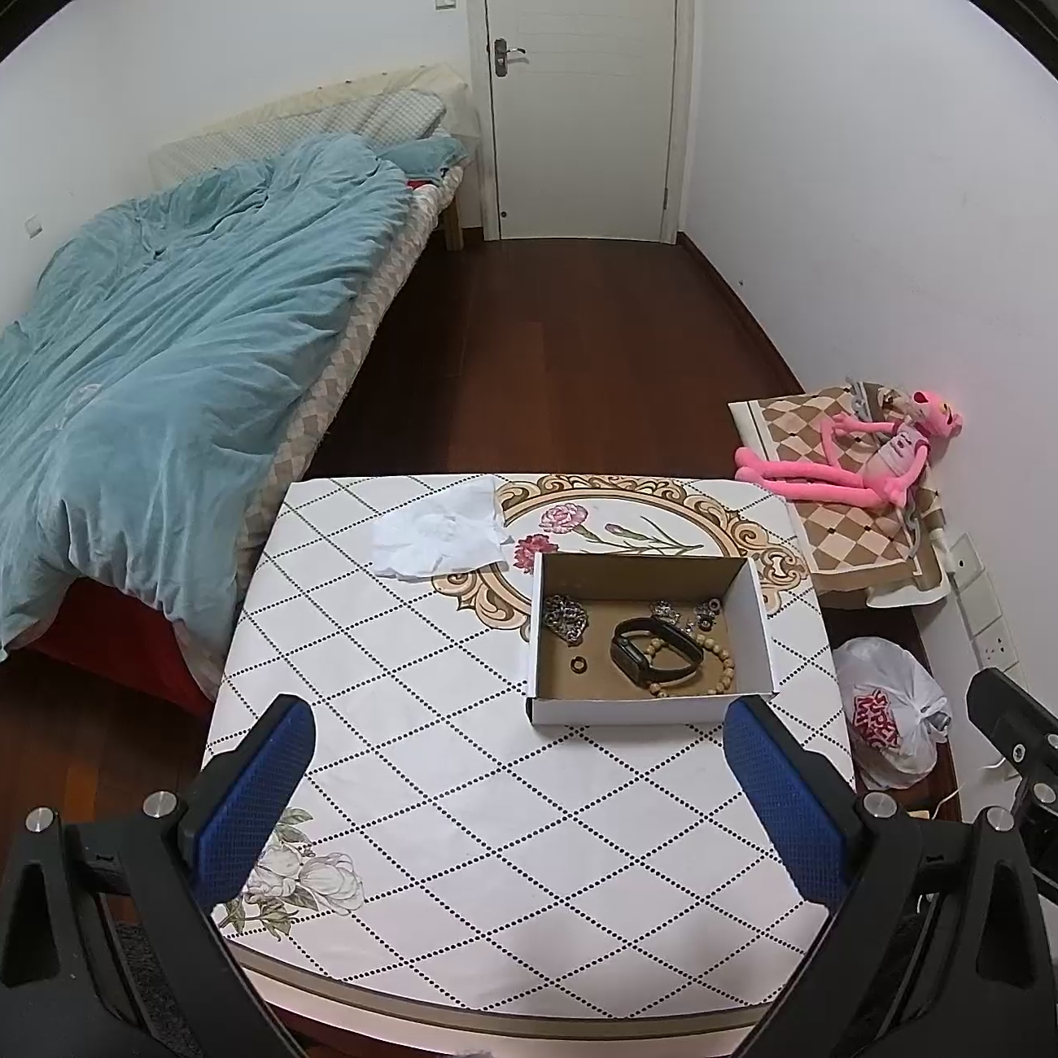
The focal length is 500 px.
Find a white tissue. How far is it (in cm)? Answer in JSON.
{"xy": [452, 531], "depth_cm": 48.5}
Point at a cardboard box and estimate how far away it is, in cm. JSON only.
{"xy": [614, 589], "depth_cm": 42.7}
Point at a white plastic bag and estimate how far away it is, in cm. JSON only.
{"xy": [899, 710], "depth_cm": 59.8}
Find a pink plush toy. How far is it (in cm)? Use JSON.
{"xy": [889, 472], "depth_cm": 71.5}
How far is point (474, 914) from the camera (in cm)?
29.5
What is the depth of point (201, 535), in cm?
40.5
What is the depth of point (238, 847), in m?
0.07
